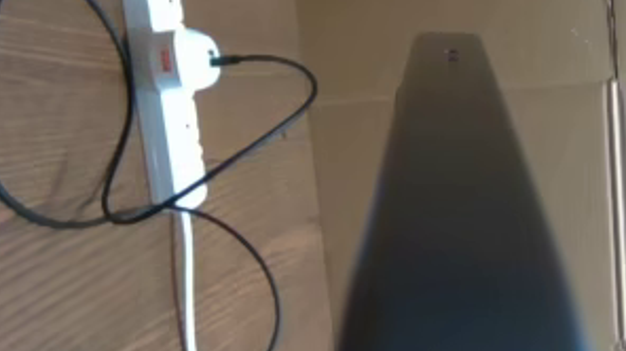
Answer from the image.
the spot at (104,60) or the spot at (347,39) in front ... the spot at (104,60)
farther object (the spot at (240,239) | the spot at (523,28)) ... the spot at (523,28)
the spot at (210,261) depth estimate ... 0.69 m
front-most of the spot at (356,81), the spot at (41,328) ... the spot at (41,328)
